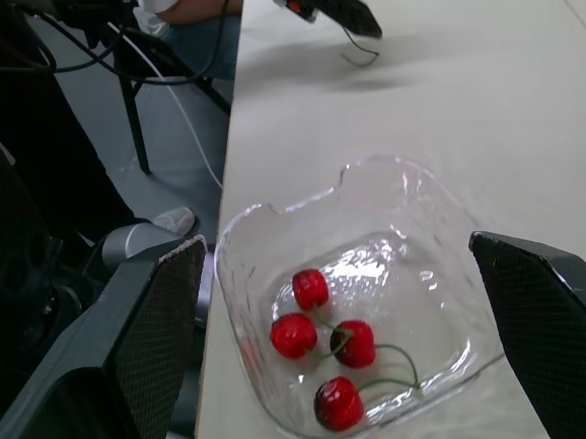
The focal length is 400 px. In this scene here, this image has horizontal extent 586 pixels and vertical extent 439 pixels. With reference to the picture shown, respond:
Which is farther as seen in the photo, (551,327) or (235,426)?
(235,426)

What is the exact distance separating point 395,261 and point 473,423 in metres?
0.118

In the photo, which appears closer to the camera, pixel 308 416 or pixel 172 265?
pixel 172 265

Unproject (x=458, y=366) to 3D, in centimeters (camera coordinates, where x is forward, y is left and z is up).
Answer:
(25.1, -10.7, -9.5)

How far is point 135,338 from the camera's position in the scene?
0.208 feet

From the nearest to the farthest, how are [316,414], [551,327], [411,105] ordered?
[551,327], [316,414], [411,105]

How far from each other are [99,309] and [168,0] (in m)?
1.014

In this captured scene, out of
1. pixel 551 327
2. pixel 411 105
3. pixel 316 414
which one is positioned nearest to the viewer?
pixel 551 327

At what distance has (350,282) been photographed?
30.2 cm

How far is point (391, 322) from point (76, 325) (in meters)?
0.246

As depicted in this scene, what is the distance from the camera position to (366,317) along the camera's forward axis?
0.283 meters

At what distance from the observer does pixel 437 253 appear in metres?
0.298

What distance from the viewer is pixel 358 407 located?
23.4cm

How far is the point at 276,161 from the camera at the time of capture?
38.6 centimetres

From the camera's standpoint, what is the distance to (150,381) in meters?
0.067

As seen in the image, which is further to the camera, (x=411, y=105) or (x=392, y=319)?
(x=411, y=105)

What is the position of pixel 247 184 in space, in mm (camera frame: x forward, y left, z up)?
(377, 42, 34)

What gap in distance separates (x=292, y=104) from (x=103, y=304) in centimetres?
38.8

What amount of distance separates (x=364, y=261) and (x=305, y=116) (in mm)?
181

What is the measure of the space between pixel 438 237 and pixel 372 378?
0.386 ft

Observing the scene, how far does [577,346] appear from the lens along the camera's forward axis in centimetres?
6.3

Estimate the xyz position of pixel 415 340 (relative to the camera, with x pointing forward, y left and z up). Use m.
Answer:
(0.268, -0.083, -0.082)

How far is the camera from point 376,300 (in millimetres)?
289
